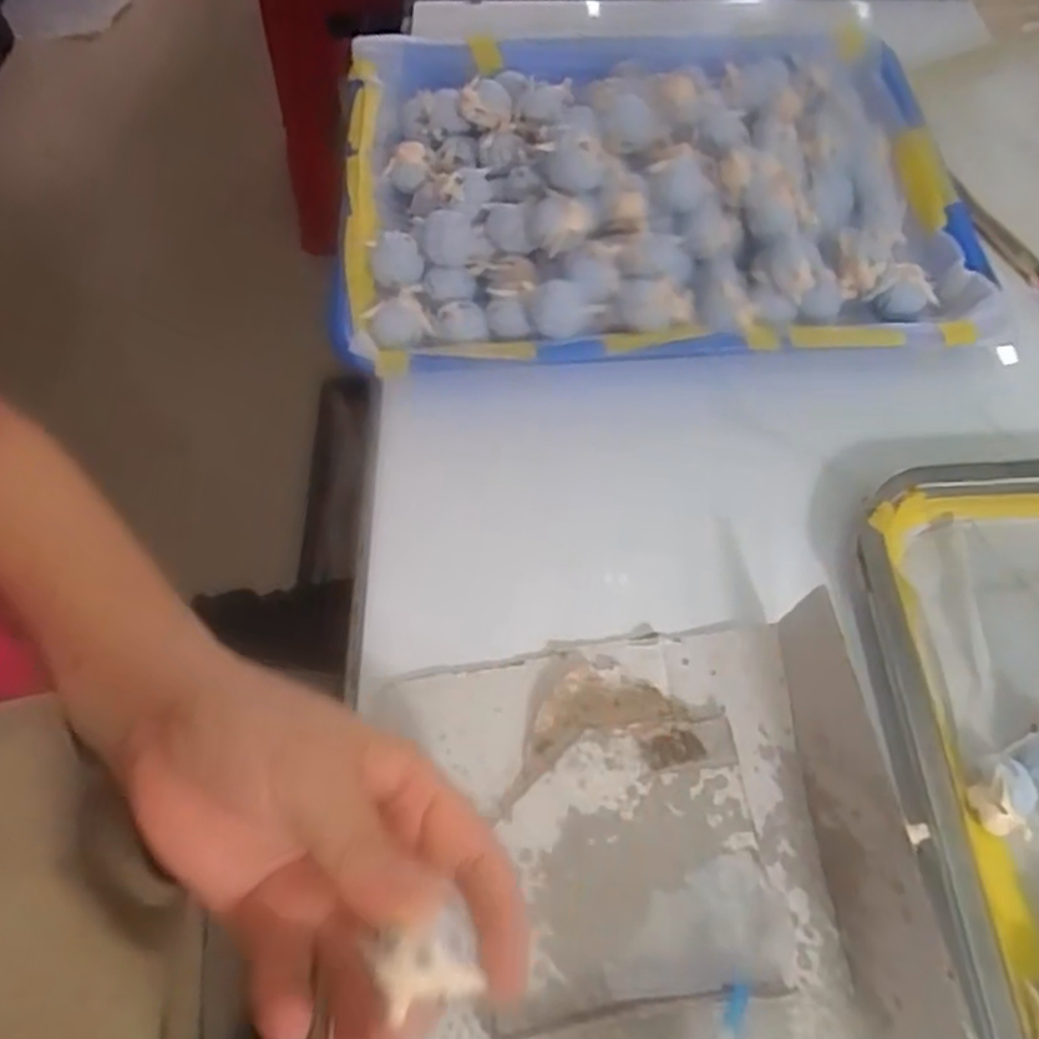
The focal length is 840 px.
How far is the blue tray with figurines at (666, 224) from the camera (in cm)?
45.2
